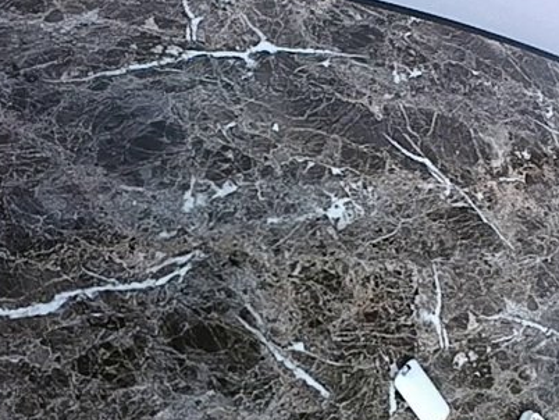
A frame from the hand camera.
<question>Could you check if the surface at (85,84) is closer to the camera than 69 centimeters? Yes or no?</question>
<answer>Yes.</answer>
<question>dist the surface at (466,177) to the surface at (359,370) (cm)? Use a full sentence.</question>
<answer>From the surface at (466,177) to the surface at (359,370) it is 21.9 centimeters.</answer>
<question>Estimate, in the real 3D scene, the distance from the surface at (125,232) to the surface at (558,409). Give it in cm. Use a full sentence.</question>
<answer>The estimated distance from the surface at (558,409) to the surface at (125,232) is 41.8 centimeters.</answer>
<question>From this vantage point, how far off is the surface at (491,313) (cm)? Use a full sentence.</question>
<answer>From the lens, the surface at (491,313) is about 38.9 centimeters away.</answer>
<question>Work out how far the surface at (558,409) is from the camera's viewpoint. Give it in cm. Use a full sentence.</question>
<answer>The surface at (558,409) sits 37.8 centimeters from the camera.</answer>
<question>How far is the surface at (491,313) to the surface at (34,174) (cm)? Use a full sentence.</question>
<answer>The actual distance between the surface at (491,313) and the surface at (34,174) is close to 38.8 centimeters.</answer>
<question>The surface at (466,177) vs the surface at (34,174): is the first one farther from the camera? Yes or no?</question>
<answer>Yes.</answer>
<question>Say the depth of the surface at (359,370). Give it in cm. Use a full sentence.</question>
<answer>The surface at (359,370) is at a depth of 33.0 centimeters.</answer>
